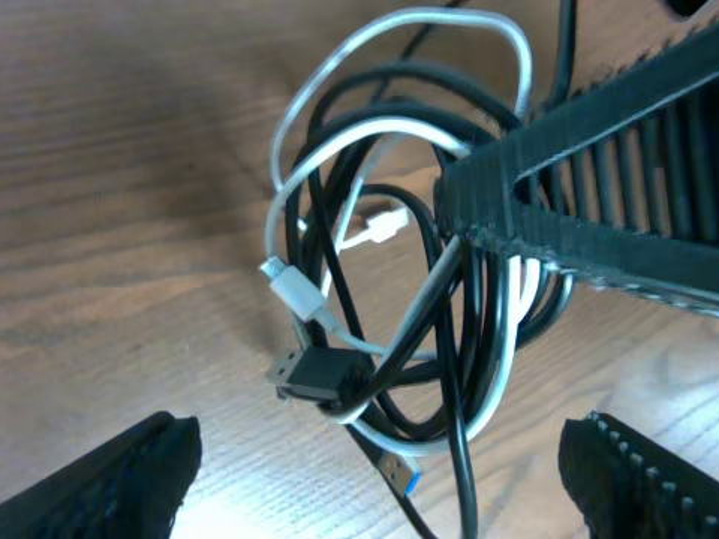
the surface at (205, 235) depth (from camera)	263 mm
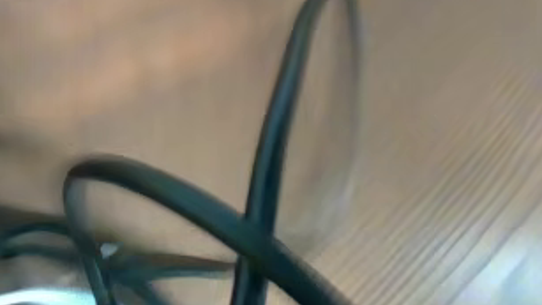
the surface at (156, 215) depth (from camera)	206 mm
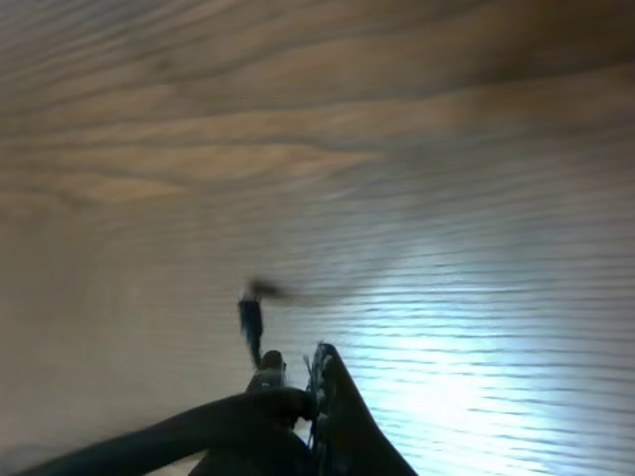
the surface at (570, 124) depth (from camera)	149 mm
